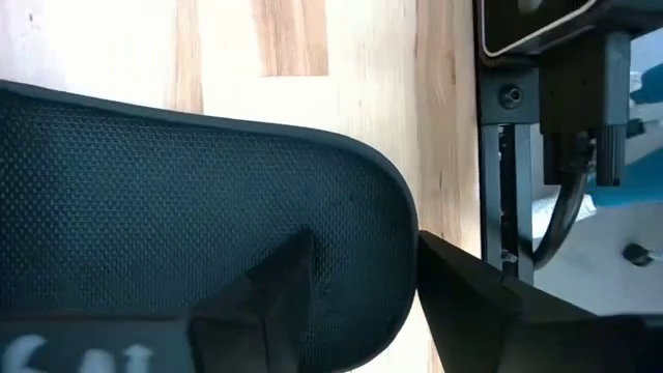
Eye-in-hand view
need the TCP aimed at the black slide, camera frame up or down?

Up.

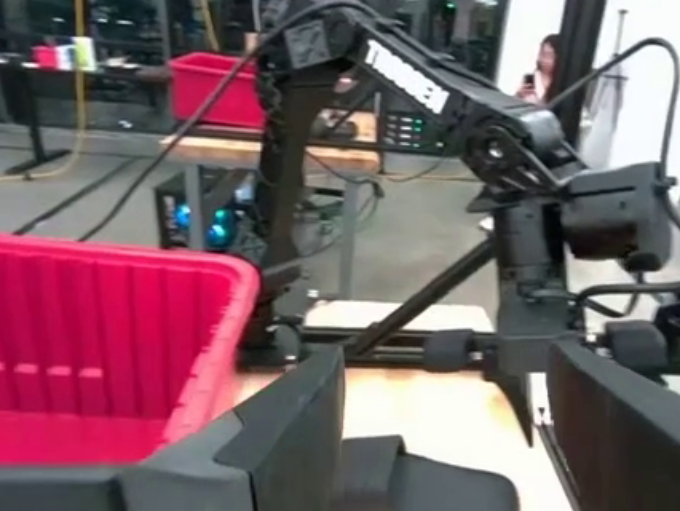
need the TCP aimed at the black slide near column 409, row 497, camera frame up or down?

Down.

